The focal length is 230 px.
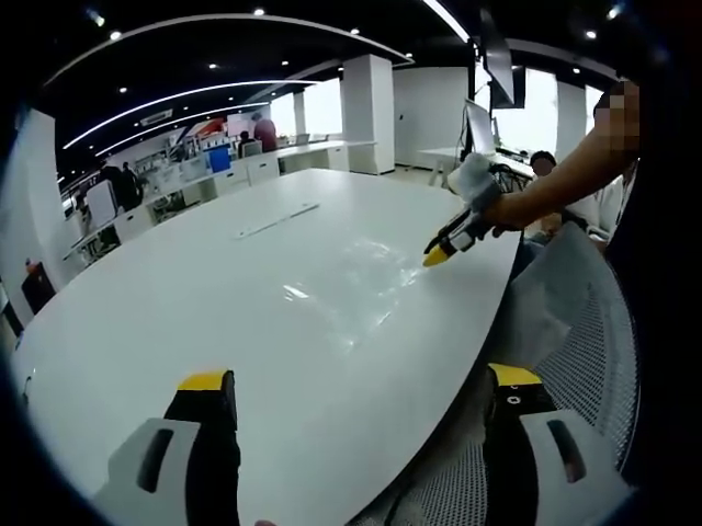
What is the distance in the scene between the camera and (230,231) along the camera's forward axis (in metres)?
0.615

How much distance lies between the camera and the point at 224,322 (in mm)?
316

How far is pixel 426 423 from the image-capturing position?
188 mm

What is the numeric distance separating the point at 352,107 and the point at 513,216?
4959mm

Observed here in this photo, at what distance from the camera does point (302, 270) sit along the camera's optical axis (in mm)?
432

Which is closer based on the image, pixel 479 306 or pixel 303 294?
pixel 479 306

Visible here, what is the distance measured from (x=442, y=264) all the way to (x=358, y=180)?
0.739 m

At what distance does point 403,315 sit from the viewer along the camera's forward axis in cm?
32.4

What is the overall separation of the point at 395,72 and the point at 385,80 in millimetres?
720

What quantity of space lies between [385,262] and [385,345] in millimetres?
194

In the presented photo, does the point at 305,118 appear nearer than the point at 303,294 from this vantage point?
No

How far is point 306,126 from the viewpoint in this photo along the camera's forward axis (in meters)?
5.888

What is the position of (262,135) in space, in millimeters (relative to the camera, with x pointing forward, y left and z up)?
(3713, 1832, 2472)

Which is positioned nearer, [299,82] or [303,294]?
[303,294]

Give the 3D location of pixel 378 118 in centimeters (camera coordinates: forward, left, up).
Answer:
(398.5, -42.5, 289.3)

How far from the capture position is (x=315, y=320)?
1.059 ft

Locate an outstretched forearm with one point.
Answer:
(559, 181)

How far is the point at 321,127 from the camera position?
5518 mm
